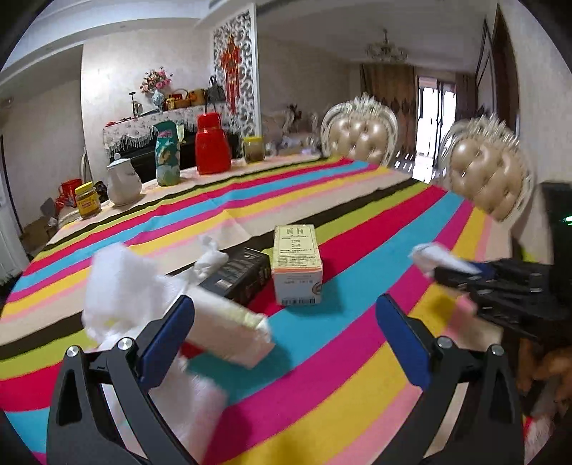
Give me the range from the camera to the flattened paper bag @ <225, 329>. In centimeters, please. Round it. 15
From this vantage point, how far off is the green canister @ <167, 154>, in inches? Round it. 26
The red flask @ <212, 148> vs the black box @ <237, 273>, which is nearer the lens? black box
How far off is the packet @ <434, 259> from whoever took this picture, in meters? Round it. 0.18
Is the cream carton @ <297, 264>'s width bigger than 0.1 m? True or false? False
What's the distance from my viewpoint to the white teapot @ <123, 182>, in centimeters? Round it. 53
